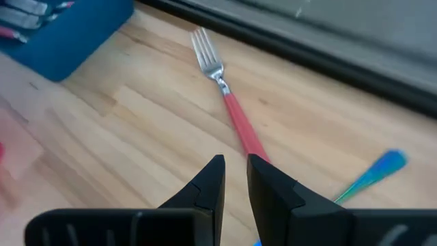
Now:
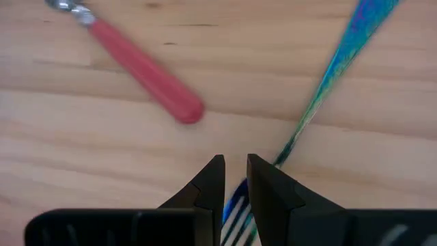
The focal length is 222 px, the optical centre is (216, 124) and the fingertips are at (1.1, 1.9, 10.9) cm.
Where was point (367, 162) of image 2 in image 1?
out of view
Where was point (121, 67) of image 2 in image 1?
[229, 123]
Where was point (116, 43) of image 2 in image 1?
[237, 110]
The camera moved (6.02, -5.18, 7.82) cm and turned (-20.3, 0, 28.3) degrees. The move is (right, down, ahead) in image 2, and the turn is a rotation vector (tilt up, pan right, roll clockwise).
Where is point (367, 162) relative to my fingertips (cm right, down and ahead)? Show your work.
Match in image 1: out of view, so can't triangulate
Depth: about 12.1 cm
Right of the camera = (x - centre x) * depth / focal length = (367 - 216) * 12.1 / 222 = 8.2 cm
Down from the camera = (y - centre y) * depth / focal length = (162 - 124) * 12.1 / 222 = 2.1 cm
From the fingertips = (right, down, depth) - fingertips = (8.2, 2.1, 12.1) - (1.1, 1.9, 10.9) = (7.1, 0.2, 1.2) cm
Would the fingertips close on that exact spot? no
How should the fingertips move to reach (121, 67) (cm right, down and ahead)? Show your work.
Match in image 1: (229, 123)
Lens distortion: small
With the camera's turn undone = (229, 123) rotated by (20.3, 0, -28.3) degrees = (208, 37)
Disparity in x = 208 - 121 = 87 px
Pixels from centre = 208 - 216 = -8 px
Depth = (focal length * move right - pixels from centre * move ahead) / disparity = (222 * 6.02 - (-8) * 7.82) / 87 = (1336.44 - (-62.56)) / 87 = 1399 / 87 = 16.1 cm
Right of the camera = (x - centre x) * depth / focal length = (121 - 216) * 16.1 / 222 = -6.9 cm
Down from the camera = (y - centre y) * depth / focal length = (67 - 124) * 16.1 / 222 = -4.1 cm
From the fingertips = (right, down, depth) - fingertips = (-6.9, -4.1, 16.1) - (1.1, 1.9, 10.9) = (-8.0, -6.0, 5.2) cm
Would the fingertips close on that exact spot? no
